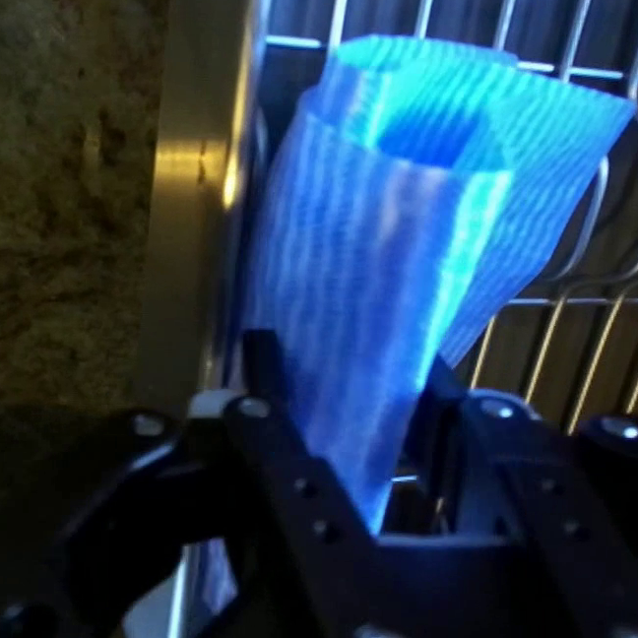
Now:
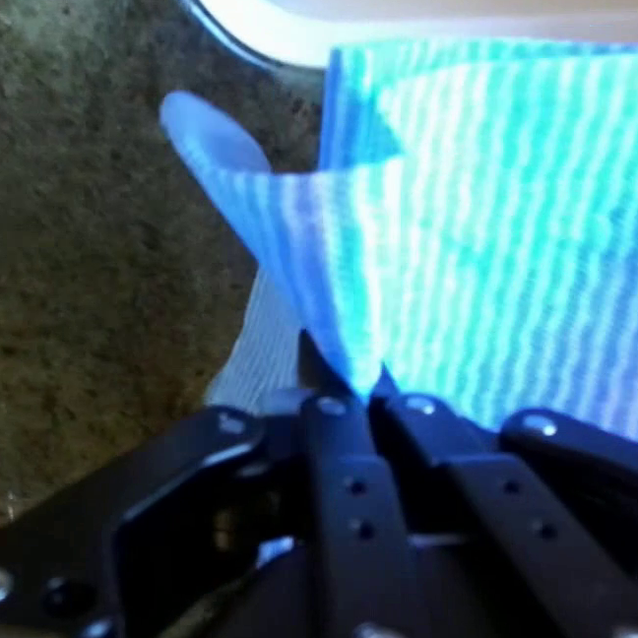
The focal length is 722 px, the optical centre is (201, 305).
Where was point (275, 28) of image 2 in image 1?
out of view
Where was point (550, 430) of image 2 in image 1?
on the gripper
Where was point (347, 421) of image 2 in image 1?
on the gripper
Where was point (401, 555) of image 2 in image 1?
on the gripper
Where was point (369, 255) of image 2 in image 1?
moved
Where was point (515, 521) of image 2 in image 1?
on the gripper
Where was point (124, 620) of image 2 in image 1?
on the gripper
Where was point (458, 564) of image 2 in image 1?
on the gripper
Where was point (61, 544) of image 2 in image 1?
on the gripper
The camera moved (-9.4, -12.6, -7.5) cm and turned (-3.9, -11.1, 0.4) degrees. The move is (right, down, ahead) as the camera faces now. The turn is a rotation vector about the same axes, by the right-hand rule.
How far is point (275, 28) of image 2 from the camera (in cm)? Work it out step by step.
Match in image 1: out of view, so can't triangulate
Estimated depth ≈ 26.3 cm
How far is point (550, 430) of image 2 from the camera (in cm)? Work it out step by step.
Match in image 1: it moves with the camera, so can't triangulate
Estimated depth ≈ 11.8 cm
